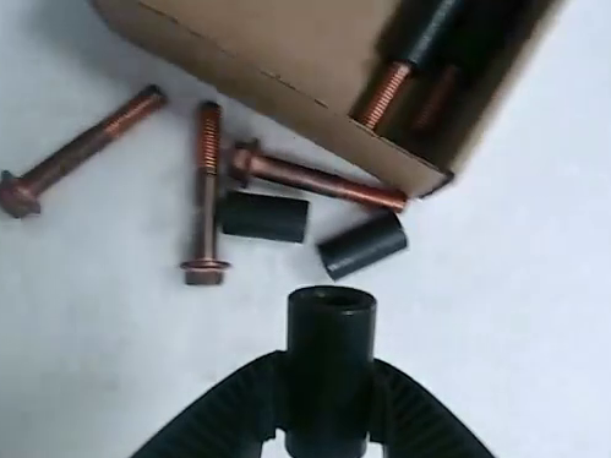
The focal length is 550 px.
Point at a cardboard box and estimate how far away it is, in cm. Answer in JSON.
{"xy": [296, 55], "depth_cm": 22.9}
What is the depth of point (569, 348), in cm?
24.5
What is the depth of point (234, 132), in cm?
22.9
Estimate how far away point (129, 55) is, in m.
0.229
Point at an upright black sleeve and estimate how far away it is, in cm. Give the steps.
Pixel: (328, 354)
Edge pixels: (281, 375), (372, 378)
Span in the image = √((372 - 281)² + (378 - 375)²) = 91 px
Physical span ≈ 2.1 cm
Distance from the camera = focal length · physical span / span in the image = 550 · 2.1 / 91 = 12.7 cm
